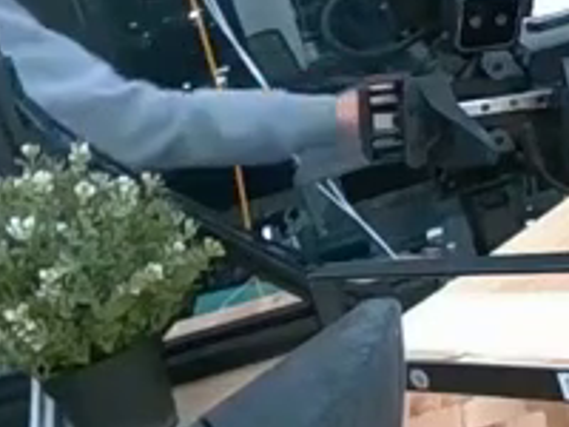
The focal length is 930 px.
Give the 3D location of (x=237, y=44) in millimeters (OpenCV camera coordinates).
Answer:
(-164, -649, 3667)

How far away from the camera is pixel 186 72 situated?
3.748 metres

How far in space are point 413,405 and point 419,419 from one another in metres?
0.019

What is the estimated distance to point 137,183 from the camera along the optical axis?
703 millimetres

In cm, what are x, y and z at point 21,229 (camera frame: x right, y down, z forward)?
(-16.1, 0.9, 64.9)

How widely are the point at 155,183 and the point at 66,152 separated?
0.321ft

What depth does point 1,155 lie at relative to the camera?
2.577 ft

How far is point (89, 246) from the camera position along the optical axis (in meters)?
0.657

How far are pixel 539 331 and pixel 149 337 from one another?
443 mm

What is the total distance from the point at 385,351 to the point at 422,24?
0.575m

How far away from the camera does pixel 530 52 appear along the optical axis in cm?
61.1

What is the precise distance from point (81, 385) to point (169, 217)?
0.417ft

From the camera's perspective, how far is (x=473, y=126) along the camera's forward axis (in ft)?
1.837

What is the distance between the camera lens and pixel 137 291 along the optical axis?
0.659 m

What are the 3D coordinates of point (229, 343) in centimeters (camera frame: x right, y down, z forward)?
(-4.3, 11.1, 83.8)

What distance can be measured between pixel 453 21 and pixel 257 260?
0.302 meters

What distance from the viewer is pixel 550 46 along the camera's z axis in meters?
0.611

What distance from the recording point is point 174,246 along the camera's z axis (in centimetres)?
69.3
